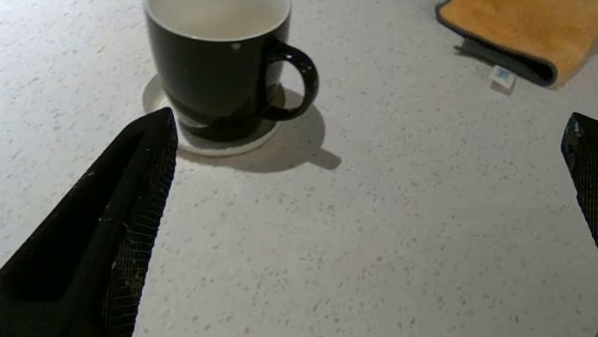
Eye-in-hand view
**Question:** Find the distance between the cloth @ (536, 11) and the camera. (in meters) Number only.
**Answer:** 0.511

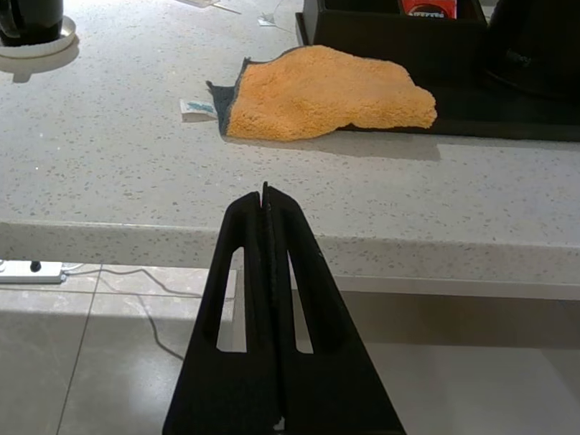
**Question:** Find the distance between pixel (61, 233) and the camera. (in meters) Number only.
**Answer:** 0.290

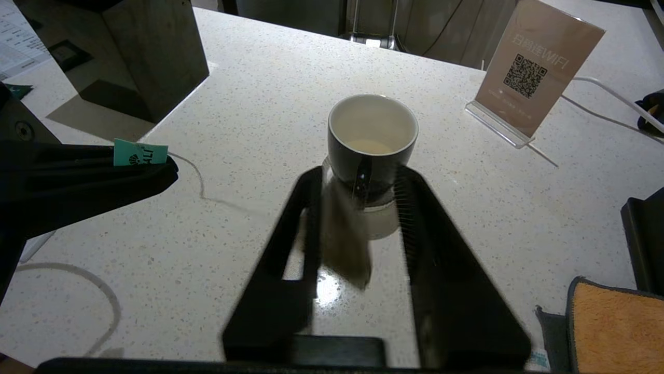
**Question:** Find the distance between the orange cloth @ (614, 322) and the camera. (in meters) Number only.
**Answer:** 0.300

